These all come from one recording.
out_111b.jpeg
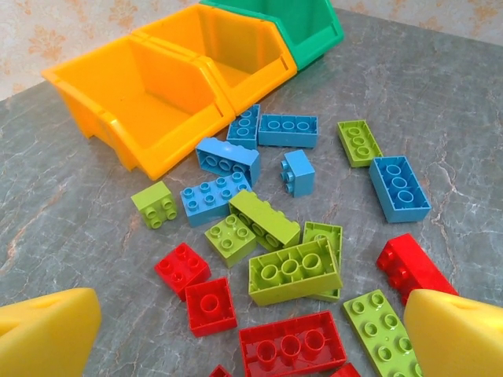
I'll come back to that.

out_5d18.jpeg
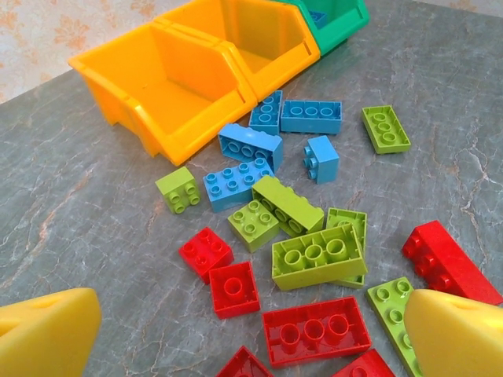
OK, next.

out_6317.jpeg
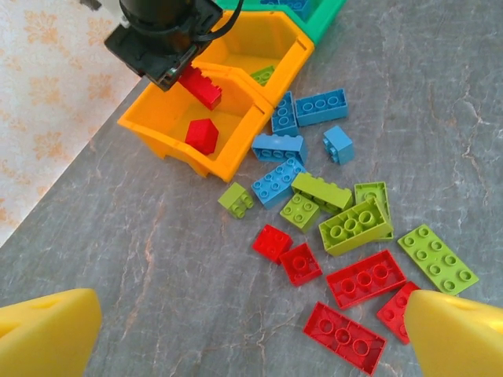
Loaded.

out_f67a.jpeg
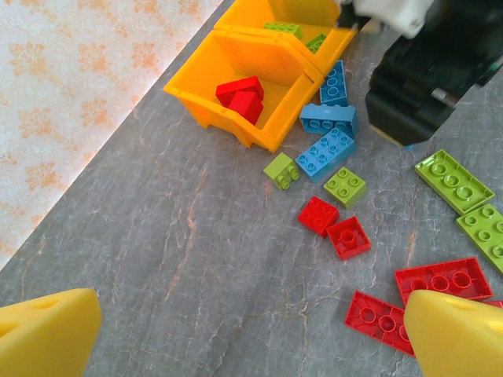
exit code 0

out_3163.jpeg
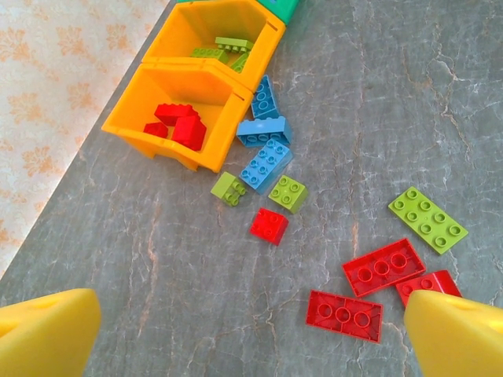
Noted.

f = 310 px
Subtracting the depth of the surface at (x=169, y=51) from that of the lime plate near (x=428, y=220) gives -7.8 inches.
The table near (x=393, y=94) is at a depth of 14.3 inches.
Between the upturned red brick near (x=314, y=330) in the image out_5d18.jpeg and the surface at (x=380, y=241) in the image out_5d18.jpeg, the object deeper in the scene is the surface at (x=380, y=241) in the image out_5d18.jpeg.
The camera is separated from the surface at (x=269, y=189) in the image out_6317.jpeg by 14.4 inches.
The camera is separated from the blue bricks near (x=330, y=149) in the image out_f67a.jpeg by 13.9 inches.
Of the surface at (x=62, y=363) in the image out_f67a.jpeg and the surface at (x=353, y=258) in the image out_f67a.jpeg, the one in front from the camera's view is the surface at (x=62, y=363) in the image out_f67a.jpeg.
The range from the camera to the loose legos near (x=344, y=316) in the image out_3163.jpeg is 10.9 inches.
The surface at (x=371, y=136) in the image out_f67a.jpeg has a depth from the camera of 14.2 inches.
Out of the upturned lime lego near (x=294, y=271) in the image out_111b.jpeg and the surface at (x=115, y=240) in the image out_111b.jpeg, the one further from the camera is the surface at (x=115, y=240) in the image out_111b.jpeg.
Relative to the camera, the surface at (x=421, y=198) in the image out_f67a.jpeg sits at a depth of 12.2 inches.
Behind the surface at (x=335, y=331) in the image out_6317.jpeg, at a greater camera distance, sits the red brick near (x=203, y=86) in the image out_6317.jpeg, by 2.1 inches.
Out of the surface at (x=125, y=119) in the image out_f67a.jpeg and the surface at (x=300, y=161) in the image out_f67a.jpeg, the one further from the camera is the surface at (x=125, y=119) in the image out_f67a.jpeg.
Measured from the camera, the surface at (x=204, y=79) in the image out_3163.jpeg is 16.2 inches away.
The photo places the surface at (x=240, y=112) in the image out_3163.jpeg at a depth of 15.9 inches.
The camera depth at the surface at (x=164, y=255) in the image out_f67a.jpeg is 15.9 inches.
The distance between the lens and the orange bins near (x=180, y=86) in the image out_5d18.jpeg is 16.7 inches.
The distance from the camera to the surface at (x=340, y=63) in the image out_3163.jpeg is 16.3 inches.
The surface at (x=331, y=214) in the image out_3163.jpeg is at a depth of 13.3 inches.
